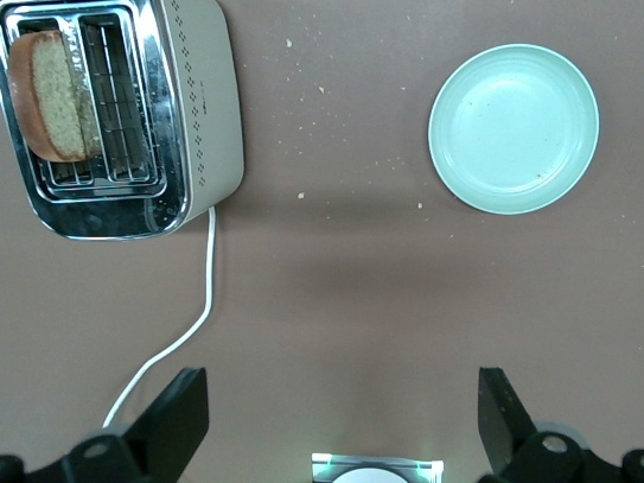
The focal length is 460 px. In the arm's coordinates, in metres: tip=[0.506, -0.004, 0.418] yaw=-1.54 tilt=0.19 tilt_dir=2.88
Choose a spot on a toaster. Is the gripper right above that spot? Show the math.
Toaster: pixel (192, 93)
Spot straight below the gripper: (383, 163)
Offset right in the image ≈ -0.168 m
Offset up in the image ≈ 0.093 m
Image right, in the arm's axes = (cos(yaw), sin(yaw)) = (cos(-1.54), sin(-1.54)) = (0.031, -1.000)
Image up, in the arm's axes = (-sin(yaw), cos(yaw)) = (1.000, 0.031)
Move = offset right × image right + offset up × image up = -0.168 × (0.031, -1.000) + 0.093 × (1.000, 0.031) = (0.088, 0.171) m
Target = tip + move = (0.506, -0.004) + (0.088, 0.171) = (0.594, 0.167) m
Length of the move = √(0.088² + 0.171²) = 0.192 m
Lined up (within 0.02 m)? 0.192 ≥ 0.02, so no
